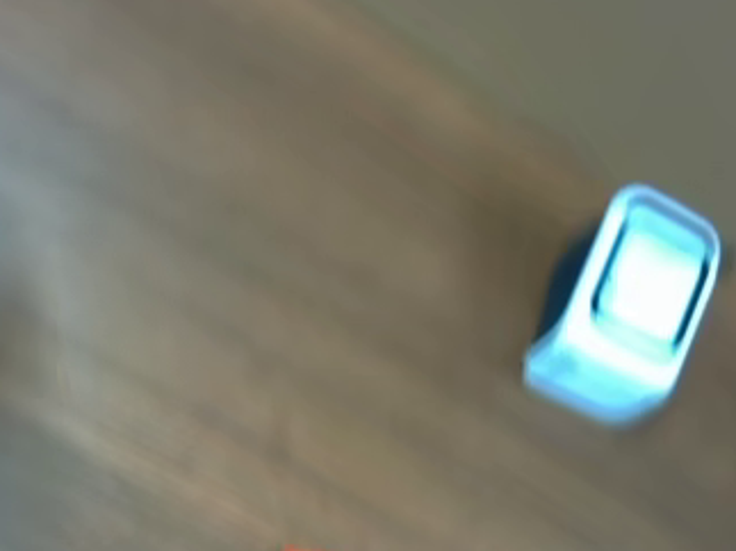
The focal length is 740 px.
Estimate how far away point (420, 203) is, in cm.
54.1
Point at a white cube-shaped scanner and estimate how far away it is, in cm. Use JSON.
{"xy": [634, 278], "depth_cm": 48.0}
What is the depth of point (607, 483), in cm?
51.8
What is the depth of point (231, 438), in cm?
43.8
